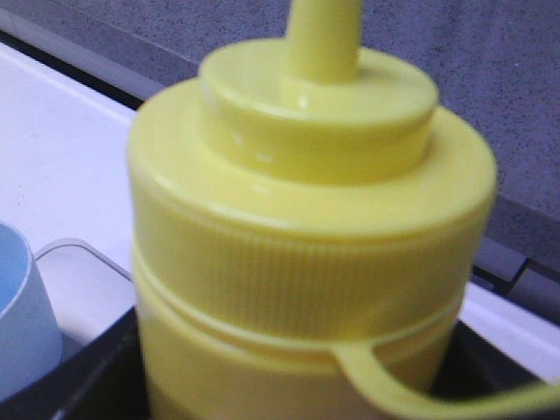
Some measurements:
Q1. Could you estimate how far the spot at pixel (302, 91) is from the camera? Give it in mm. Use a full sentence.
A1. The distance between the lens and the spot at pixel (302, 91) is 69 mm.

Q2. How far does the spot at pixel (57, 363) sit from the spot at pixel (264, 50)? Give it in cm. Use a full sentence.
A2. The real-world distance between the spot at pixel (264, 50) and the spot at pixel (57, 363) is approximately 25.6 cm.

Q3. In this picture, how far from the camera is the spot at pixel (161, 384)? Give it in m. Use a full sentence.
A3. The distance between the lens and the spot at pixel (161, 384) is 0.080 m.

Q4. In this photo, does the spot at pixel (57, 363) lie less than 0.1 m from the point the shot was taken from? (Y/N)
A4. N

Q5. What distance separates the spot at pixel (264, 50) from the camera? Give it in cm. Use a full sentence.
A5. The spot at pixel (264, 50) lies at roughly 8.1 cm from the camera.

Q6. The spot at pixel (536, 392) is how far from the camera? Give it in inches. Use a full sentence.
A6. The distance from the camera to the spot at pixel (536, 392) is 2.7 in.

